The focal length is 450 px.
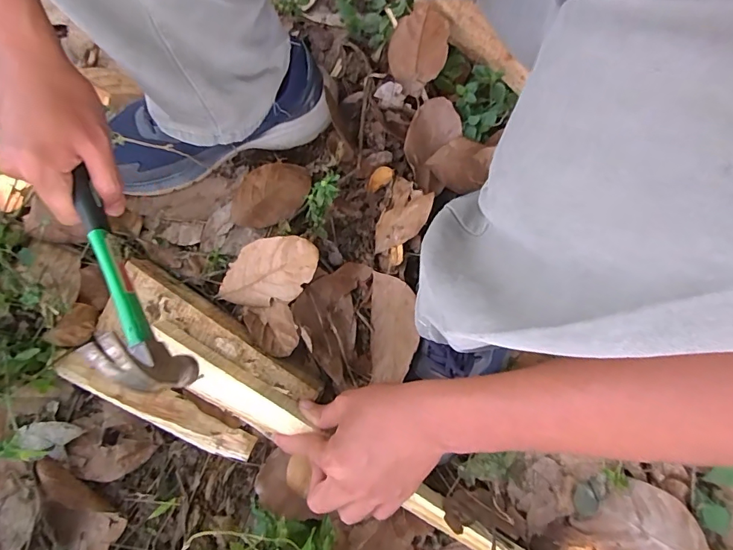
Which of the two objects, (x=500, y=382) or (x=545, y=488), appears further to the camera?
(x=545, y=488)

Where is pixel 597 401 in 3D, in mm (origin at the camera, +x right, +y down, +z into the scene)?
(124, 69, 261)

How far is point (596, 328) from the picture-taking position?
16.2 centimetres

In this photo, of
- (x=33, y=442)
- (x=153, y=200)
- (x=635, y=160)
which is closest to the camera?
(x=635, y=160)

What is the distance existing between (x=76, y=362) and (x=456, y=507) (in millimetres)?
378

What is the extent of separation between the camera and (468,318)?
10.06 inches

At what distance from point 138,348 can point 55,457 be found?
214 millimetres

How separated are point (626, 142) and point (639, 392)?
0.591ft

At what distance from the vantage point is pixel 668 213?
0.361 feet

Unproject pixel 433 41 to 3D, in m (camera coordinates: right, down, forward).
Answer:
(0.073, -0.259, 0.514)

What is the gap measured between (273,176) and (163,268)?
0.157 metres

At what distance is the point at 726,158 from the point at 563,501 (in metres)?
0.426

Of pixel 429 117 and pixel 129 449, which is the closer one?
pixel 129 449

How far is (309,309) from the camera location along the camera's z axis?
459 mm

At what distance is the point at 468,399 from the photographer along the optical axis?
1.031 ft

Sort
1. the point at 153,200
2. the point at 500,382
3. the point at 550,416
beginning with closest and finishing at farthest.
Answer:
the point at 550,416 → the point at 500,382 → the point at 153,200

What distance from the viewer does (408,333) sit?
0.424 m

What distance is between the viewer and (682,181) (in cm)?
10.3

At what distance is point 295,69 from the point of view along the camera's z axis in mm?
470

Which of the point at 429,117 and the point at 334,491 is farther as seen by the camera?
the point at 429,117

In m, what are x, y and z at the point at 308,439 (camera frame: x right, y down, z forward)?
(-0.050, 0.140, 0.384)

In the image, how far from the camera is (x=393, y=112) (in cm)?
51.9

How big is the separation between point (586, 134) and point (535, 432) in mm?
211
